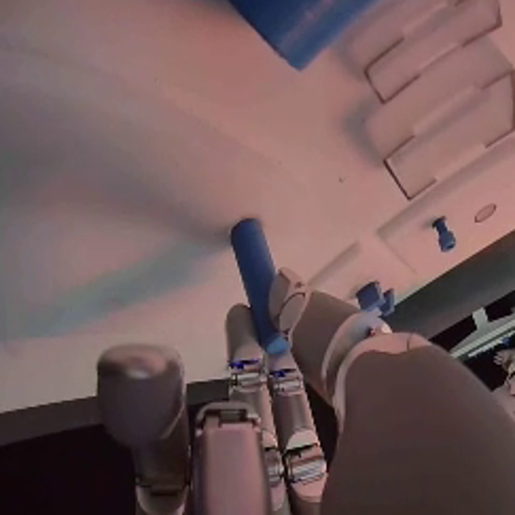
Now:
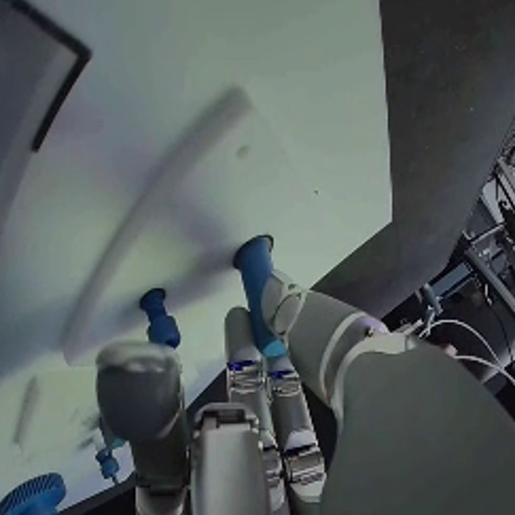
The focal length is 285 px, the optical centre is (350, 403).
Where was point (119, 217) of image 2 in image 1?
[453, 174]
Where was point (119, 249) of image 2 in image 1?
[447, 189]
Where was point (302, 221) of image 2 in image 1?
[508, 202]
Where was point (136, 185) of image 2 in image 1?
[467, 163]
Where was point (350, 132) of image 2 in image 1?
out of view
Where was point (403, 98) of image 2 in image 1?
out of view
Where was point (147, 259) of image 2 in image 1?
[453, 199]
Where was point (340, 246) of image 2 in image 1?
out of view
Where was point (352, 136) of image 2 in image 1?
out of view
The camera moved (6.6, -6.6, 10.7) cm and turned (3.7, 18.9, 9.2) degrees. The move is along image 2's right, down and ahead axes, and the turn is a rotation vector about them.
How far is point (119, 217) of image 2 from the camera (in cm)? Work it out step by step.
Same point in image 1: (453, 174)
Lens distortion: too large to triangulate
Estimated depth ≈ 6.5 cm
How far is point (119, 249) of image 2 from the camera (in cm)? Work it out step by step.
Same point in image 1: (447, 189)
Lens distortion: too large to triangulate
Estimated depth ≈ 7.1 cm
